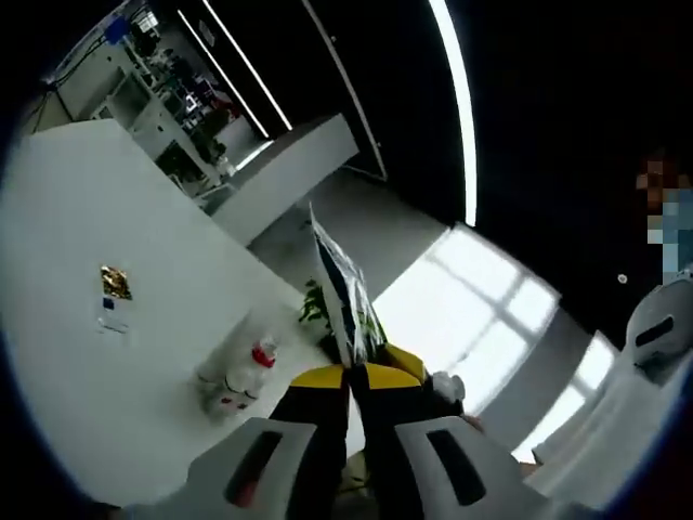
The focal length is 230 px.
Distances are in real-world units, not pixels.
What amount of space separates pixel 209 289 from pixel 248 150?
5798 mm

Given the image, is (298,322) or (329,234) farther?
(329,234)

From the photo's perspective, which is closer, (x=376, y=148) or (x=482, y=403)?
(x=482, y=403)

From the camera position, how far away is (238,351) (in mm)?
282

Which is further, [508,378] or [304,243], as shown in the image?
[304,243]

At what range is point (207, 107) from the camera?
3169mm

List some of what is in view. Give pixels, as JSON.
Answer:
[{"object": "thin flat sachet", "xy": [344, 295]}, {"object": "smooth white table", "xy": [97, 195]}, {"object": "small white card", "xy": [114, 300]}]

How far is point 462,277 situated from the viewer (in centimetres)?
243.7

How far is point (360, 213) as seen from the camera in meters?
3.391

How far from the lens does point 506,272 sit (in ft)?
7.363

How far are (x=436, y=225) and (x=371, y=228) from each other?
903 mm

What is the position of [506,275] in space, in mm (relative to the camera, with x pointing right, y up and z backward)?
(1796, -183, -2228)

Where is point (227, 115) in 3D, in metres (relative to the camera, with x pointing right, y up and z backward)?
(-2.228, 2.603, -3.089)

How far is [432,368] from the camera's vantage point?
2102mm

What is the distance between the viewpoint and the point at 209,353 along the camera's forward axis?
0.368m

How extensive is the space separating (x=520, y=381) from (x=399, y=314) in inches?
63.43

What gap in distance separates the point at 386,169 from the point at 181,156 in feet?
10.160

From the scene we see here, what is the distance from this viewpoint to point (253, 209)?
9.243 feet
